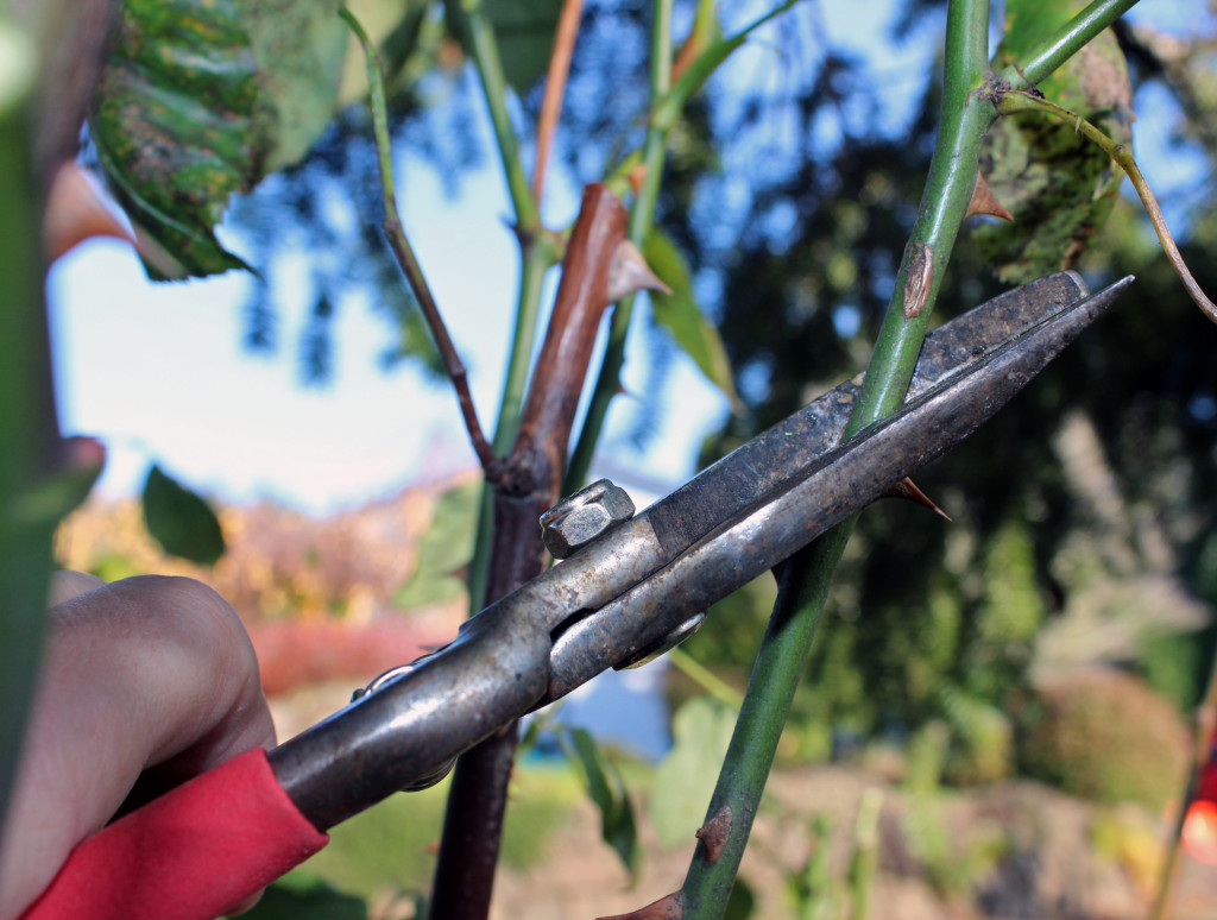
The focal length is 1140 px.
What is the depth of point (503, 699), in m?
0.139
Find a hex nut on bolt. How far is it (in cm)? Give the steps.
Location: (585, 517)
Endpoints: (544, 541), (625, 493)
Span in pixels = √((625 − 544)² + (541 − 493)²) = 94 px
Real span ≈ 1.3 cm
Distance from the camera = focal length × real span ÷ span in pixels = 1140 × 1.3 ÷ 94 = 15.8 cm
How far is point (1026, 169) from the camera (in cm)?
20.4
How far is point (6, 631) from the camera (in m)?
0.092
